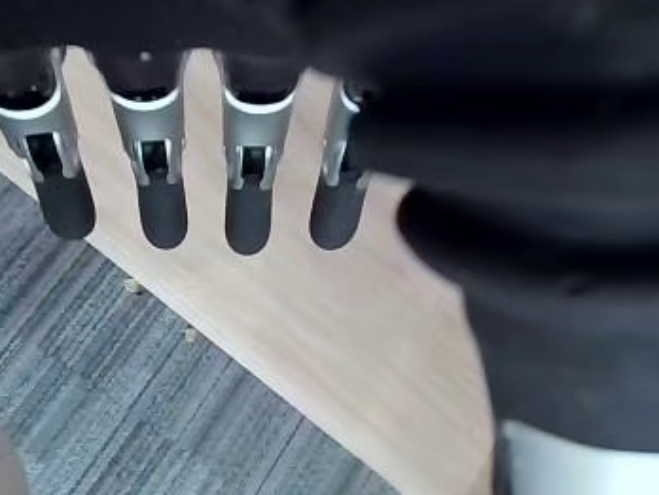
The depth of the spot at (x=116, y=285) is 58.7 cm.
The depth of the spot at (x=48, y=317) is 54.5 cm.
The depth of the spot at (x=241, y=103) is 14.4 cm.
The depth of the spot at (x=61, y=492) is 51.5 cm.
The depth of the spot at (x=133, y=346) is 58.3 cm.
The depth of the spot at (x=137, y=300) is 59.4 cm.
